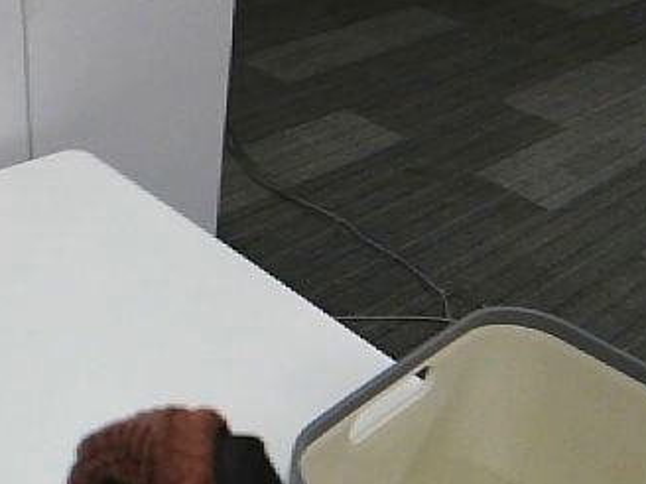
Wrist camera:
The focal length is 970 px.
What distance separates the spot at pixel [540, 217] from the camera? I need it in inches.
Looks like 101.5 inches.
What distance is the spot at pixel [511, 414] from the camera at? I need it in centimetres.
Approximately 69.9 centimetres.
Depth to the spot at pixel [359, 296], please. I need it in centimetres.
It's roughly 219.8 centimetres from the lens.
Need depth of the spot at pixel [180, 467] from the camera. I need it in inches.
I'd say 4.0 inches.
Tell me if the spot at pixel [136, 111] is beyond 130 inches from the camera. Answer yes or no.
no
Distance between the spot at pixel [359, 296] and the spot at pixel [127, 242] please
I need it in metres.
I get 1.182 metres.
